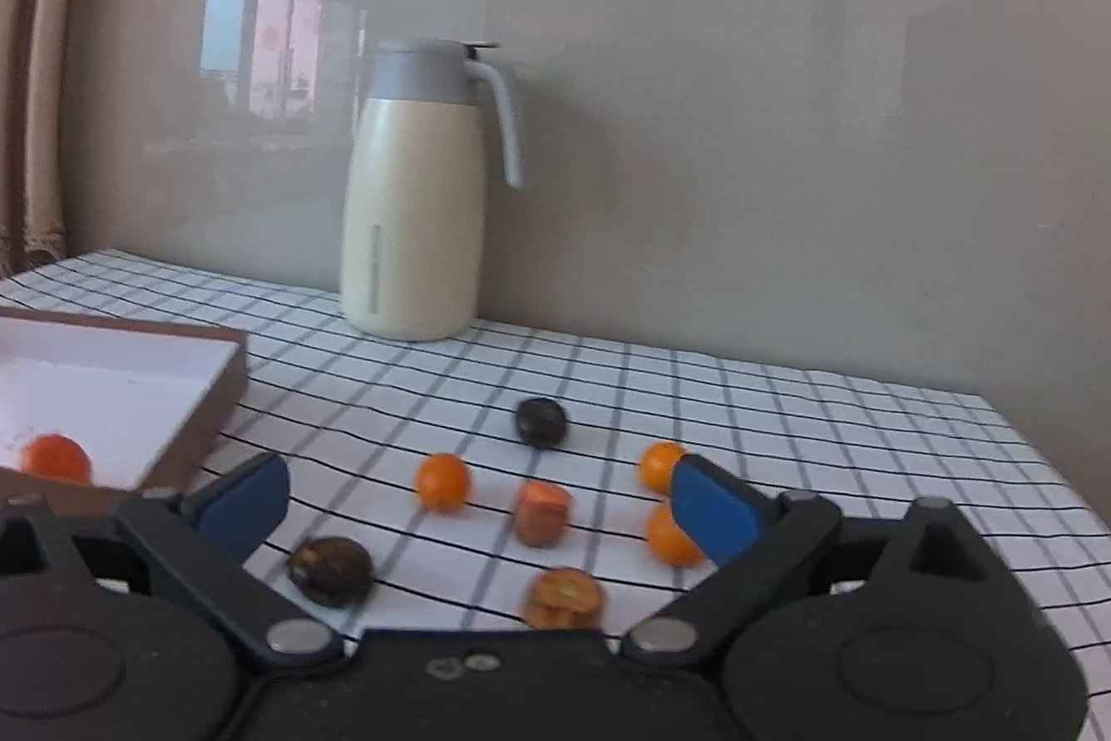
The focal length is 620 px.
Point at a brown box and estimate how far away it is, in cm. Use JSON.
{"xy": [145, 394], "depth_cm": 40.5}
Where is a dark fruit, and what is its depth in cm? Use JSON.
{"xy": [542, 424], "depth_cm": 39.9}
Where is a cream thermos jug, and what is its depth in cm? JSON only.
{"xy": [413, 229], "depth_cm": 53.1}
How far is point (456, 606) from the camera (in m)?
0.262
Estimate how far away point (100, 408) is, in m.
0.375
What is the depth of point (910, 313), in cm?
53.8
